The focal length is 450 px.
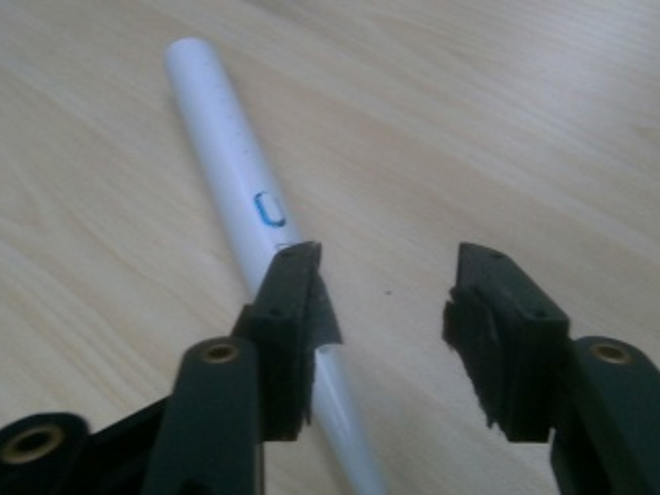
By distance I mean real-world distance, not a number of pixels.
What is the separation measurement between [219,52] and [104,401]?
0.18m

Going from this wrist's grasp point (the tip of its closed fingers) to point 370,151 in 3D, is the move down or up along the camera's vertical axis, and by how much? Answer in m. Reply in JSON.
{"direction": "up", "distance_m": 0.049}

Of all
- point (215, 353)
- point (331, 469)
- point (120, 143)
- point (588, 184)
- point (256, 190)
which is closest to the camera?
point (215, 353)

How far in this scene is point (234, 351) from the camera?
0.07 meters

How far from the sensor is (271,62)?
0.23 m

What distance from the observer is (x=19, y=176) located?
0.20 metres

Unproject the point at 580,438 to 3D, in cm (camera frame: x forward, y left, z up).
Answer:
(6.3, -3.6, -2.7)

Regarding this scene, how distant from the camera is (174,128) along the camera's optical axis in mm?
211

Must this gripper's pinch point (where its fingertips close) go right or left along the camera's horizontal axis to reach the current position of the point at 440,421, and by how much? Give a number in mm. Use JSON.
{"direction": "right", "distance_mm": 22}

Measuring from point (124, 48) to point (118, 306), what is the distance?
0.497 feet

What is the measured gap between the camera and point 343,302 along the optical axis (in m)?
0.16

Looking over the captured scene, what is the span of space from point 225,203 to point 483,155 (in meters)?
0.11

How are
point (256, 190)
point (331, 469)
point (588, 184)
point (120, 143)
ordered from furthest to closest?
point (120, 143)
point (588, 184)
point (256, 190)
point (331, 469)

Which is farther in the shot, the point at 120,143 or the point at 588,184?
the point at 120,143

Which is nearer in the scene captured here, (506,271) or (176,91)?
(506,271)

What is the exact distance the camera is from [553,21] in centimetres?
23.5

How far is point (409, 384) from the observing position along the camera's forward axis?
0.486ft

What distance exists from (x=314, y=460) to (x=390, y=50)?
0.20 metres

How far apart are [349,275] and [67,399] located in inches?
4.14

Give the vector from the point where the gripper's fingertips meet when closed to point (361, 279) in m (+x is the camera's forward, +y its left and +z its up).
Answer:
(0.056, 0.001, -0.006)

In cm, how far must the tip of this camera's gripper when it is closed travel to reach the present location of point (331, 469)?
6.7

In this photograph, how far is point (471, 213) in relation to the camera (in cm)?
17.9

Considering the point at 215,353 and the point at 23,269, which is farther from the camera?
the point at 23,269

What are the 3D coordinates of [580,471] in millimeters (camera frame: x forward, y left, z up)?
(62, -35, -32)

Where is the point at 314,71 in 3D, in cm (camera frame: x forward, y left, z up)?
(22.5, 0.8, 8.9)

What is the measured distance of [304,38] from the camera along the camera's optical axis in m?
0.24

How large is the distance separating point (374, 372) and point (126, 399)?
0.08 meters
